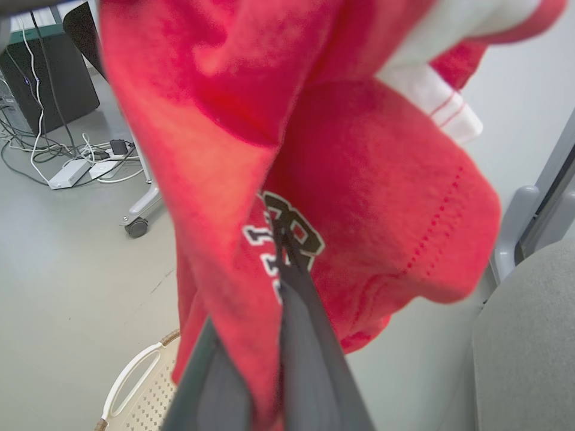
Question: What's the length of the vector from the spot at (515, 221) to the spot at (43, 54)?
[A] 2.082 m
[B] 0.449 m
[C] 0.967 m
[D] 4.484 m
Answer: A

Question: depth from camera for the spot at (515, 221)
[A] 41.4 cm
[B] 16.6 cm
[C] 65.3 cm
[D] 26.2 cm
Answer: C

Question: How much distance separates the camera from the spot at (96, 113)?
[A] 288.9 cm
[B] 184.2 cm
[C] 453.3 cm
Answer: B

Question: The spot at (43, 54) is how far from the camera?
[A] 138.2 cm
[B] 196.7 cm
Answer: A

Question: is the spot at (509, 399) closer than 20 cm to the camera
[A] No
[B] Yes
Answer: A

